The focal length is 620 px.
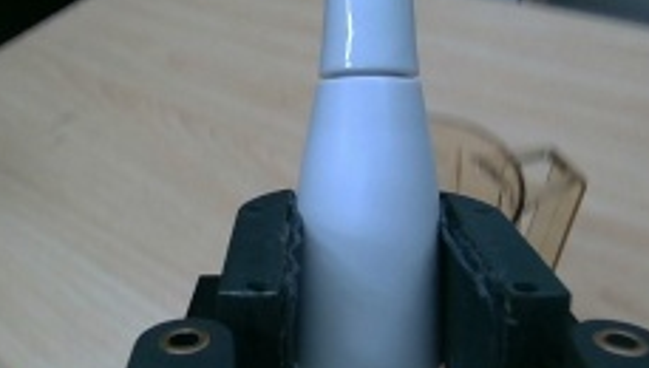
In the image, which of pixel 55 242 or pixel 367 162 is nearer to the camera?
pixel 367 162

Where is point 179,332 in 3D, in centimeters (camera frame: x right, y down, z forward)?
(-1.7, 1.7, 7.0)

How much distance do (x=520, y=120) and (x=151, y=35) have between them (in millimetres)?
320

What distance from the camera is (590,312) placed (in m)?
0.28

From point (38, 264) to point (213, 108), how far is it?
0.523 feet

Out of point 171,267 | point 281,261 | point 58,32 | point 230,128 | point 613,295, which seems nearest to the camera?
point 281,261

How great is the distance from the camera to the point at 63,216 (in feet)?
1.23

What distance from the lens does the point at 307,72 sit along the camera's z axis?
45.7cm

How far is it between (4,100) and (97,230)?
0.636 feet

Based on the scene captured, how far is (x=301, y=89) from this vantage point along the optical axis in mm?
442

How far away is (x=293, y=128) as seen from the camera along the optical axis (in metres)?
0.41

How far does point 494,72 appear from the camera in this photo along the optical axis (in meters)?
0.43

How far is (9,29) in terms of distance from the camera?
4.310 ft

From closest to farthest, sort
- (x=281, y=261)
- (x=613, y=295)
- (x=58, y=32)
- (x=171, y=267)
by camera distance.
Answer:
1. (x=281, y=261)
2. (x=613, y=295)
3. (x=171, y=267)
4. (x=58, y=32)

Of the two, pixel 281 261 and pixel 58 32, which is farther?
pixel 58 32

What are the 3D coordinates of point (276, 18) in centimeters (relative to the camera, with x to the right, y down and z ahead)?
(-4.1, -14.0, 52.3)

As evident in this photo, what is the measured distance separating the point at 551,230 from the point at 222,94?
280 millimetres

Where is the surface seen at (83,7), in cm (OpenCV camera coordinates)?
(-23.2, -17.0, 59.2)

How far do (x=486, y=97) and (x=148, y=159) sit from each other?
22.6cm

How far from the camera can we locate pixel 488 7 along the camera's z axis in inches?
19.37

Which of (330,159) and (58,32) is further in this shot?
(58,32)

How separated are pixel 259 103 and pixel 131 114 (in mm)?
95

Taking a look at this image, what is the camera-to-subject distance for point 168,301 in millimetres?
319
